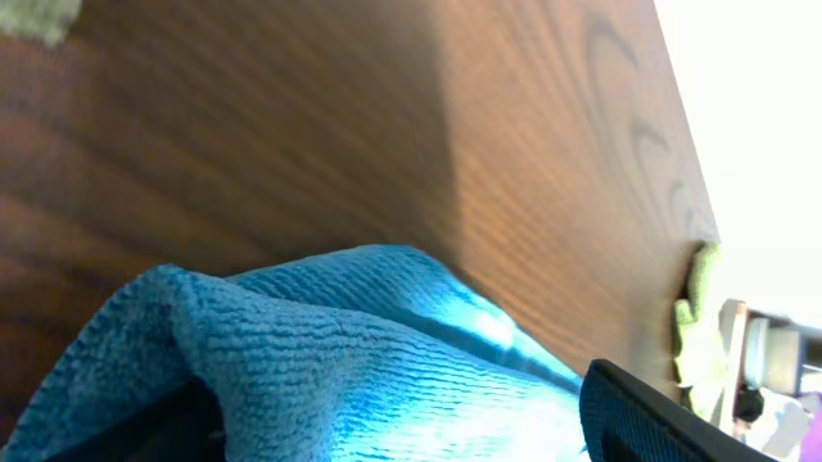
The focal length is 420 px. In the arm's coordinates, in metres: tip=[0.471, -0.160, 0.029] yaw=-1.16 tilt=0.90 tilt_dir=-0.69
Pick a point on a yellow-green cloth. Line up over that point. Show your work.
Yellow-green cloth: pixel (39, 25)
Spot straight below the gripper: (367, 361)
Gap right in the picture ≈ -0.057 m
Gap up in the picture ≈ 0.070 m
Picture right, in the arm's axes = (cos(yaw), sin(yaw)) = (cos(-1.16), sin(-1.16)) = (0.399, -0.917)
Picture up, in the arm's axes = (-sin(yaw), cos(yaw)) = (0.917, 0.399)
Move = gap right × picture right + gap up × picture up = -0.057 × (0.399, -0.917) + 0.070 × (0.917, 0.399) = (0.041, 0.080) m
New position = tip + move = (0.471, -0.160) + (0.041, 0.080) = (0.512, -0.080) m
Distance to move = √(0.041² + 0.080²) = 0.090 m
Already lined up (within 0.02 m)? 0.090 ≥ 0.02, so no
